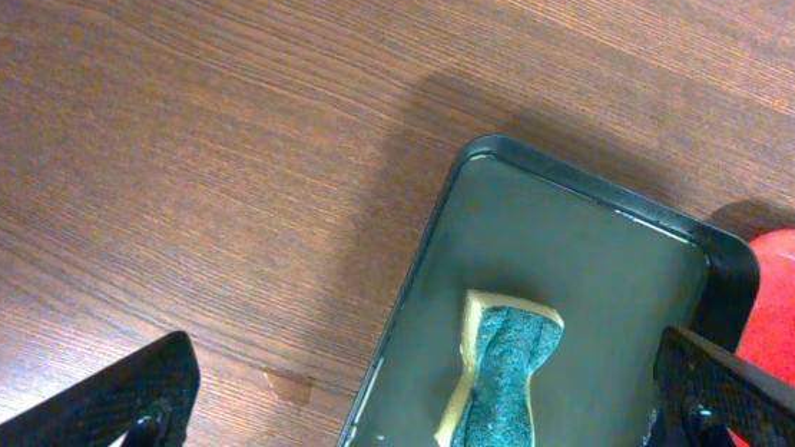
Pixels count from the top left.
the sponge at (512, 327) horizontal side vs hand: right
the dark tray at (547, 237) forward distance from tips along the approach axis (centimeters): 18.0
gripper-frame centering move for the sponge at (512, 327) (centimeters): 4.6 right, 11.2 down
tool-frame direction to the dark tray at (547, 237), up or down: down
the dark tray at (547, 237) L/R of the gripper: right
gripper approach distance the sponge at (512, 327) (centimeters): 13.0
